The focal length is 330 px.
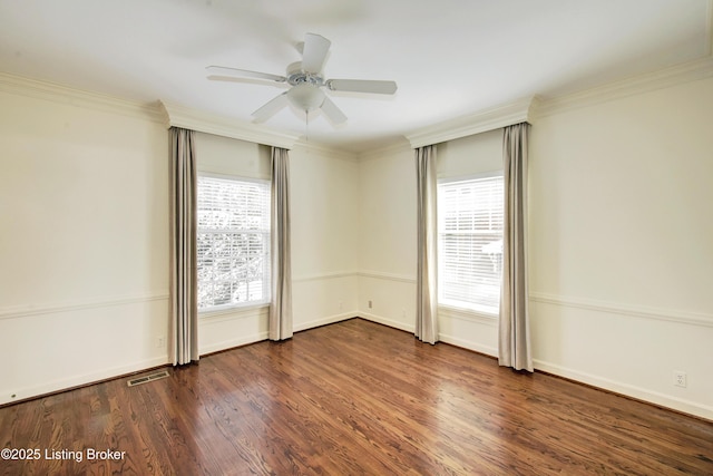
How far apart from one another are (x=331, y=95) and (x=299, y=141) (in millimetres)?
1639

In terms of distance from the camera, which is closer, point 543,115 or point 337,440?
point 337,440

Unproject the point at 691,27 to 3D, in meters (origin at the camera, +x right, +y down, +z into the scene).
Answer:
(2.24, -1.41, 2.17)

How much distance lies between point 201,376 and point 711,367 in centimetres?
448

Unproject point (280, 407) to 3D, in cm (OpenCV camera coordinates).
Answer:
(-65, 144, 276)

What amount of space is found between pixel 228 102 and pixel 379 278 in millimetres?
3251

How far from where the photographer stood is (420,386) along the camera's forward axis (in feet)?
10.3

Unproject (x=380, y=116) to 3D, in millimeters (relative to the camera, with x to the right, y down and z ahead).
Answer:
(281, -1423, 3814)

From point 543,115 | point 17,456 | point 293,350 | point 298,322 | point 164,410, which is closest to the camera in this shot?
point 17,456

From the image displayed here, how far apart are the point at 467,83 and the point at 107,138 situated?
11.7 ft

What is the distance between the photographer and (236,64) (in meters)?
2.63

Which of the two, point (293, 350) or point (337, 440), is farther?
point (293, 350)

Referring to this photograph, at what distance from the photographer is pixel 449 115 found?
3.82m

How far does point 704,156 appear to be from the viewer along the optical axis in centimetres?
257

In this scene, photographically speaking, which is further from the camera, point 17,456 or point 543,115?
point 543,115

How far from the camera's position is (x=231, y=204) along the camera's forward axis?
4.13 meters

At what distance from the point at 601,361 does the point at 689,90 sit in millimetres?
2419

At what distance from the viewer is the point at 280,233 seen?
4.42 meters

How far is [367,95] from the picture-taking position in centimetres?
322

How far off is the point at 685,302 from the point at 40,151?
5.70 meters

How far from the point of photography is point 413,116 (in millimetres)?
3830

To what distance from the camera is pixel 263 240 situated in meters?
4.41

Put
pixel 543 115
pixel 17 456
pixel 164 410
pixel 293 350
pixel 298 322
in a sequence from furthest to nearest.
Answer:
pixel 298 322 → pixel 293 350 → pixel 543 115 → pixel 164 410 → pixel 17 456
